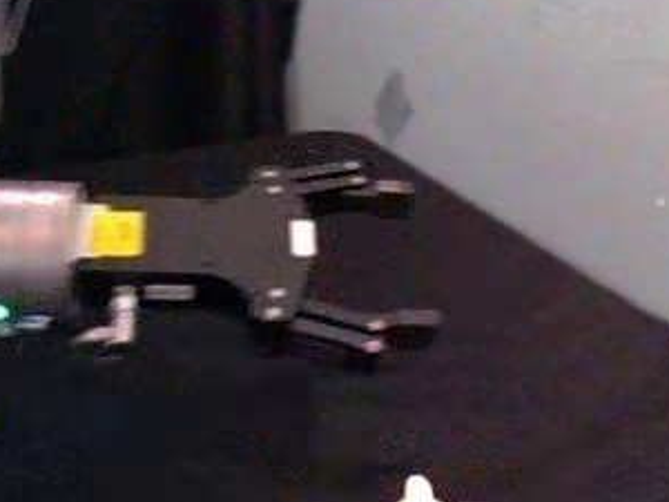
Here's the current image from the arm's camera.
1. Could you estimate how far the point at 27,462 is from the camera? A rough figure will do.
around 44 cm
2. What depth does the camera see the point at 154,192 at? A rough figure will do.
around 77 cm
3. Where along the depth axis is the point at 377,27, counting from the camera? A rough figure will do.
around 83 cm
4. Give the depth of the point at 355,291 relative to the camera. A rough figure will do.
around 61 cm
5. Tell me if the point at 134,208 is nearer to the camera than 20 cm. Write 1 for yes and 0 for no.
0
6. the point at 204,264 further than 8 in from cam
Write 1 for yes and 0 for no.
1
